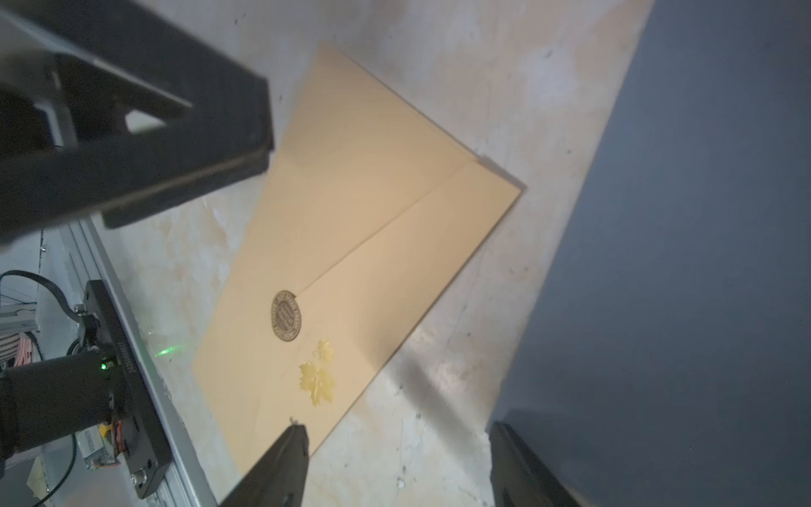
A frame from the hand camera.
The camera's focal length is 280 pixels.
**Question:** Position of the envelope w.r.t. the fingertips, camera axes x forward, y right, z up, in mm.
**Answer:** [19, -8, 74]

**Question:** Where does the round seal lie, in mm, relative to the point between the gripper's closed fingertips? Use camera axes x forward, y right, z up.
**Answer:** [55, -61, 28]

